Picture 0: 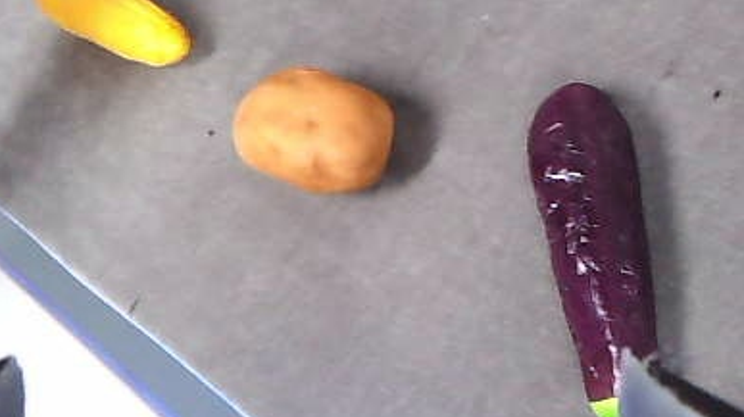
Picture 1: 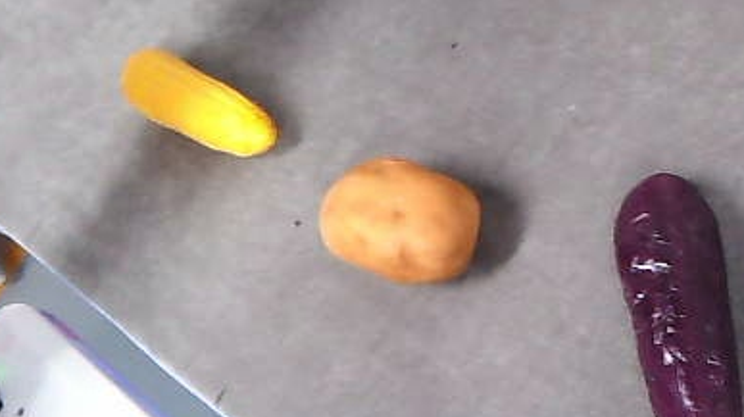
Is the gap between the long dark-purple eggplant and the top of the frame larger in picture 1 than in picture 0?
yes
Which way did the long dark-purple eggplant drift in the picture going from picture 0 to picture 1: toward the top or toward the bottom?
toward the bottom
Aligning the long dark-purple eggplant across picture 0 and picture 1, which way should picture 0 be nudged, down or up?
down
